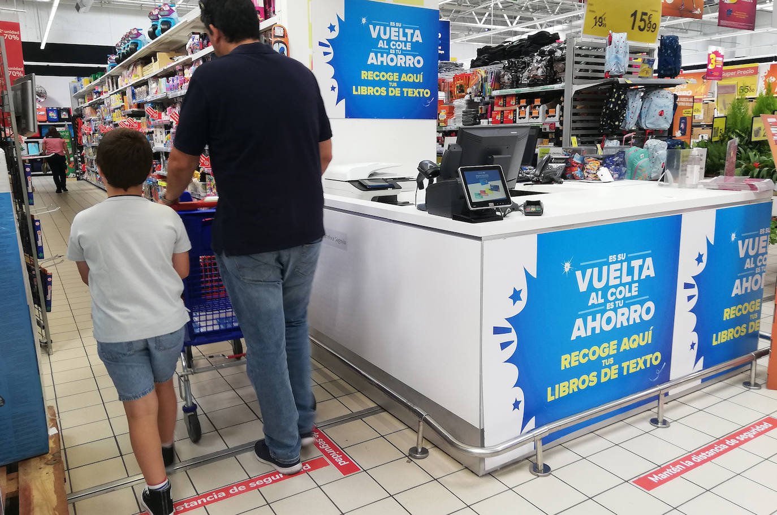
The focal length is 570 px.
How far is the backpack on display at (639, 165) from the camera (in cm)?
412.1
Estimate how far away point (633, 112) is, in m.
5.348
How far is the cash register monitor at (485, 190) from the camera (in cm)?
229.5
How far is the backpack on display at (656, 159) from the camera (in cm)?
415.6
